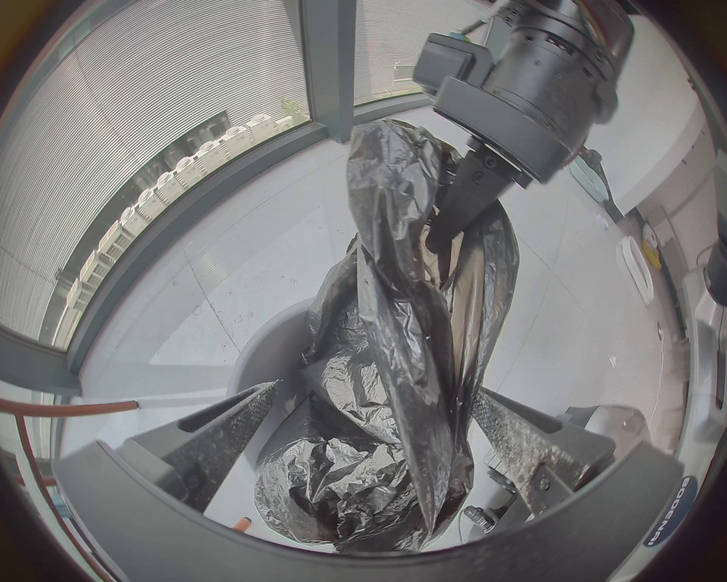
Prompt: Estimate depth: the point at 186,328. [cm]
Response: 37.5 cm

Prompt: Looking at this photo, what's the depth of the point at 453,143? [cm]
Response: 68.6 cm

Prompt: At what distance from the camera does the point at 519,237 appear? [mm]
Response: 531 mm

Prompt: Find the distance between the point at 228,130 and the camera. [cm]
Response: 41.5 cm

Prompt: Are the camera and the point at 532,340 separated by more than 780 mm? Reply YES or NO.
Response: NO

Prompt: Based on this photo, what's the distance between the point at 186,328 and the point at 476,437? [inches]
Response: 28.1 in

